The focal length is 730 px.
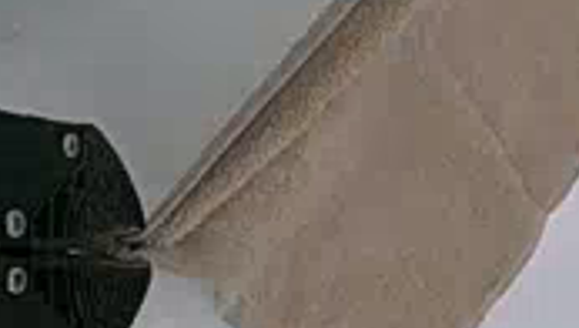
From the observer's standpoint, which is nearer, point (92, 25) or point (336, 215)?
point (92, 25)

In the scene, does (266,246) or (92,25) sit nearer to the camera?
(92,25)

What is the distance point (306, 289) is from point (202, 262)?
0.061 m

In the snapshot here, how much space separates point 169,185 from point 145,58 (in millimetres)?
56

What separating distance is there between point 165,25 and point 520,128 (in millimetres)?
235

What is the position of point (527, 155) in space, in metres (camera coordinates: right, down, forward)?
(0.153, -0.006, 0.457)

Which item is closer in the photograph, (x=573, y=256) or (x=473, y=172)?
(x=473, y=172)

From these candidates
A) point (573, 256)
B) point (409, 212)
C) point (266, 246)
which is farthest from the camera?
point (573, 256)

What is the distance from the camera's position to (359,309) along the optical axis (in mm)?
391

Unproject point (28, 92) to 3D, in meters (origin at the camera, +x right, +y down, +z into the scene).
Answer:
(-0.101, -0.027, 0.307)

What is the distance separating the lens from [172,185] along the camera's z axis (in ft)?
1.104

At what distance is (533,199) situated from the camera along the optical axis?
1.519ft

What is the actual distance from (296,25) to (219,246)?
0.114 meters

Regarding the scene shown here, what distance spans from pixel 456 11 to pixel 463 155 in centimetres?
8.2

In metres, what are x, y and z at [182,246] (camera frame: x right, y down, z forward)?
(-0.047, 0.038, 0.336)

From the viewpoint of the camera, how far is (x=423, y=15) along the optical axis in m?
0.405

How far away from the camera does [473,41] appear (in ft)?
1.398

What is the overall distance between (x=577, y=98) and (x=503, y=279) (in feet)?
0.446

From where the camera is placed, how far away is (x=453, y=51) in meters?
0.419

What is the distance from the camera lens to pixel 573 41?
1.556 feet

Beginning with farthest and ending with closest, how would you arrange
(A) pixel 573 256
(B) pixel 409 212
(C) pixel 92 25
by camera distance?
1. (A) pixel 573 256
2. (B) pixel 409 212
3. (C) pixel 92 25

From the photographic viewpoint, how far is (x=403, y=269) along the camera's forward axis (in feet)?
1.333

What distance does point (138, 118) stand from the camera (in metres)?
0.329
